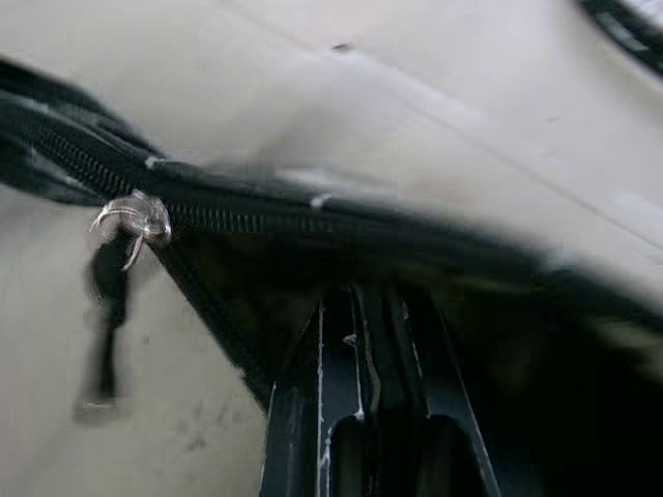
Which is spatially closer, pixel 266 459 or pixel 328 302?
pixel 266 459

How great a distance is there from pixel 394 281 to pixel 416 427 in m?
0.03

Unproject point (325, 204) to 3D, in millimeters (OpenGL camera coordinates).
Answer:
(0, 9, -78)

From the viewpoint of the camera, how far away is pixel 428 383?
0.06 m

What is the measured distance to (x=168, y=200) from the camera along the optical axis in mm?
89

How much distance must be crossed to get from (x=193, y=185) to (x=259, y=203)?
0.02 meters

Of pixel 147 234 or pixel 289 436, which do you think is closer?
pixel 289 436

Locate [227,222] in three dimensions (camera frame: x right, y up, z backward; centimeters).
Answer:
(-2.0, 0.6, -8.4)

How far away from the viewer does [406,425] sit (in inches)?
2.47

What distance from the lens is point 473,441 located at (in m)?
0.06

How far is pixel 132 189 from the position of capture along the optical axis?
0.301 ft

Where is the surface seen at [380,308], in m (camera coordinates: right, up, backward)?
(0.010, -0.011, -0.076)

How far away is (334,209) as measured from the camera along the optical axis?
7.8 centimetres

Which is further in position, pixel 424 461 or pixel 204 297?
pixel 204 297

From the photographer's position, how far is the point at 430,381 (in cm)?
6.3

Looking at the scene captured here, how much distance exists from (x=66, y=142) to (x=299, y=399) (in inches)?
3.25

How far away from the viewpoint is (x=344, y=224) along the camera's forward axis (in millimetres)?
78

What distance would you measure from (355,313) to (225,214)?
33 mm

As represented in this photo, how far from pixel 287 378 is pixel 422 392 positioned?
2.1 cm

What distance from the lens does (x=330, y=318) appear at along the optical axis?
0.07m

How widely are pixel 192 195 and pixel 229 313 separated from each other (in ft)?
0.10
